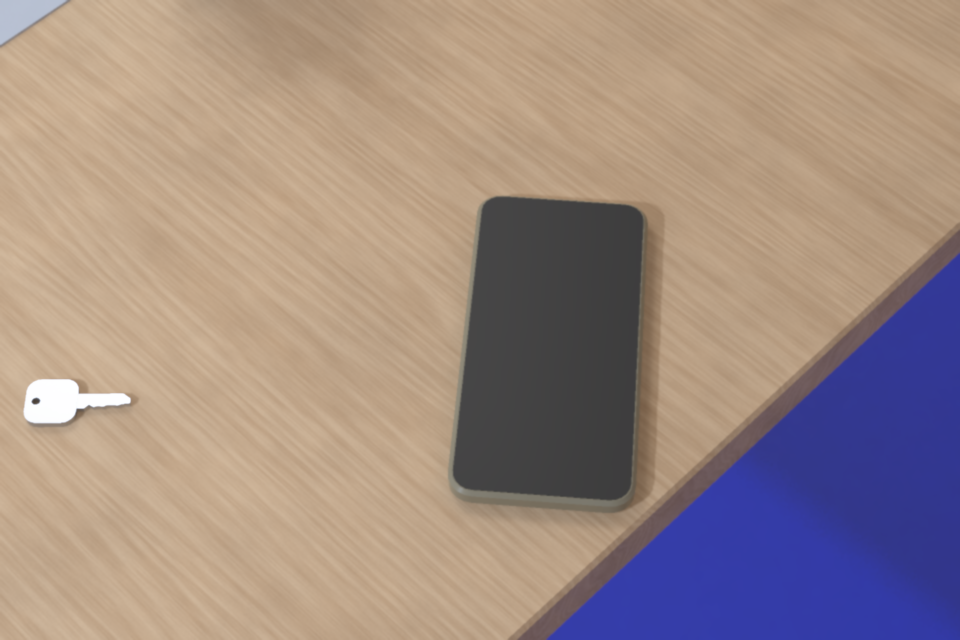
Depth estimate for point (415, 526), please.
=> 755 mm.
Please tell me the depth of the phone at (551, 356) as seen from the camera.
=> 793 mm.
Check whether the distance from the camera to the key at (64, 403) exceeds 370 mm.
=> Yes.
